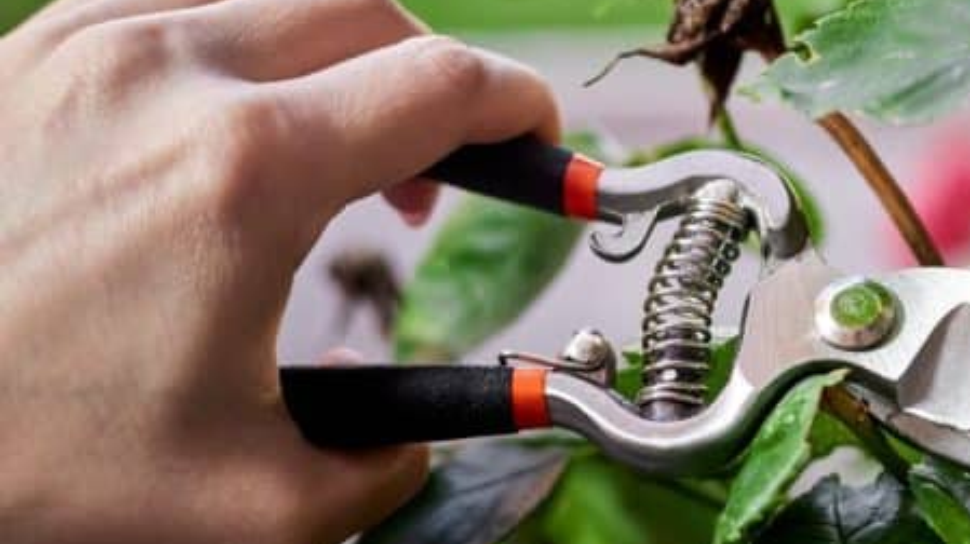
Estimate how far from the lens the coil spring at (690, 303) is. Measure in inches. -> about 19 in
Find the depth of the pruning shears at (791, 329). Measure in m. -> about 0.48 m
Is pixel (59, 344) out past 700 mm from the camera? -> no
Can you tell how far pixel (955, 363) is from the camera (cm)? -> about 47 cm
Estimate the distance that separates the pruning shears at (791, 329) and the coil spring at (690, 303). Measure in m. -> about 0.02 m
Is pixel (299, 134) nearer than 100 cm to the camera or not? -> yes
